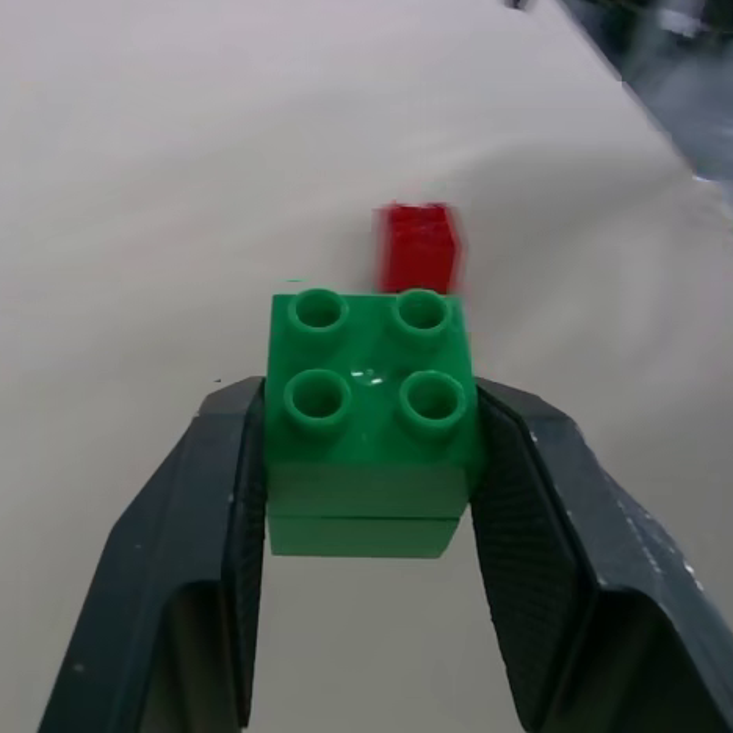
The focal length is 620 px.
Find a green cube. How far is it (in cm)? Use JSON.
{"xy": [370, 414], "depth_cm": 8.9}
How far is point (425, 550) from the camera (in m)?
0.108
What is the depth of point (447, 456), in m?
0.085
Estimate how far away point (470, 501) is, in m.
0.094
